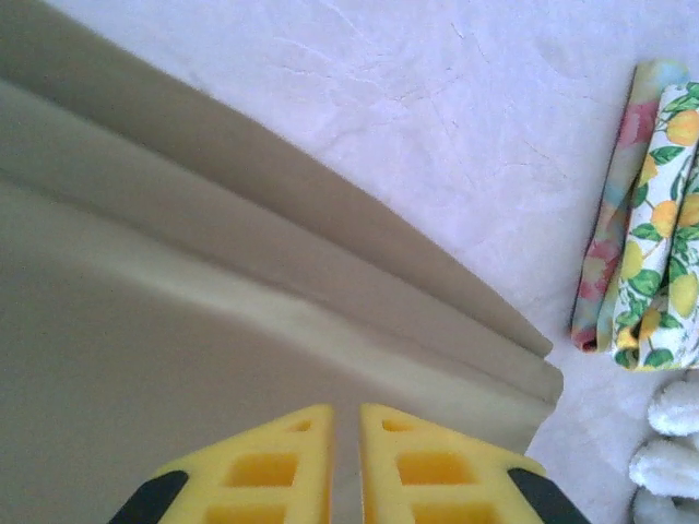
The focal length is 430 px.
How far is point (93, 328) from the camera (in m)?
0.149
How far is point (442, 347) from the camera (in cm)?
22.3
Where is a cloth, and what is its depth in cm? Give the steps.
Pixel: (653, 75)
Edge pixels: (572, 338), (666, 60)
Span in the image = sqrt((666 - 572)^2 + (338 - 60)^2) = 293 px
Actual span: about 19.1 cm
Distance = focal length * actual span / span in the image = 430 * 19.1 / 293 = 28.0 cm
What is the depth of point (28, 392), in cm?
14.4
